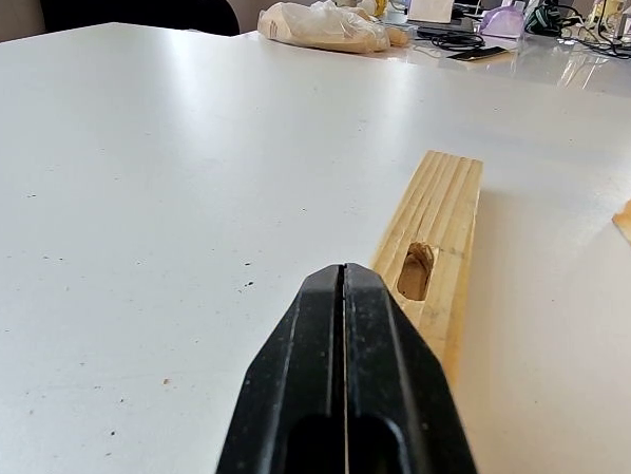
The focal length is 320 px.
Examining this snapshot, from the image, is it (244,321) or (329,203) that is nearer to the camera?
(244,321)

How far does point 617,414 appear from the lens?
3.71 inches

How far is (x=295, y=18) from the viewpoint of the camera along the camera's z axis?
493 millimetres

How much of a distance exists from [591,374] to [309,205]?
5.53 inches

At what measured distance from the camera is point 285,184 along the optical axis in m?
0.19

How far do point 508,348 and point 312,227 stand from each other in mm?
99

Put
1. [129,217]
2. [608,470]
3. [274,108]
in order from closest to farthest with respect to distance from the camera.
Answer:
[608,470]
[129,217]
[274,108]

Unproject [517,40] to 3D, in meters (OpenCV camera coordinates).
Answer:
(0.449, -0.435, 0.708)

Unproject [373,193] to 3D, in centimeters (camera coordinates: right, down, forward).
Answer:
(3.4, -2.6, 18.9)

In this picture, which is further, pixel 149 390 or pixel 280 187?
pixel 280 187

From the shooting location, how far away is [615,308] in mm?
129

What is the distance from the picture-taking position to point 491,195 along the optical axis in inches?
7.64

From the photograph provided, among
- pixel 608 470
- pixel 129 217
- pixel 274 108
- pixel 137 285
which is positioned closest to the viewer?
pixel 608 470

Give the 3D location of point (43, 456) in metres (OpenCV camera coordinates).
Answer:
(-0.071, 0.057, 0.084)

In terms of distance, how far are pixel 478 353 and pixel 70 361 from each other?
13.6 cm

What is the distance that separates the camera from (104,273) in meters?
0.14

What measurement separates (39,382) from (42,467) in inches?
1.05

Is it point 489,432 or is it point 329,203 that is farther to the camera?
point 329,203

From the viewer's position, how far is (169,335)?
114mm

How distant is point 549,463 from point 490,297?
6.2 cm

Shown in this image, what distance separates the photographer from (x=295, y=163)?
214 mm

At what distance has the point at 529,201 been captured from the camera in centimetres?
19.2

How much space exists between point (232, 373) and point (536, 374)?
0.10 m
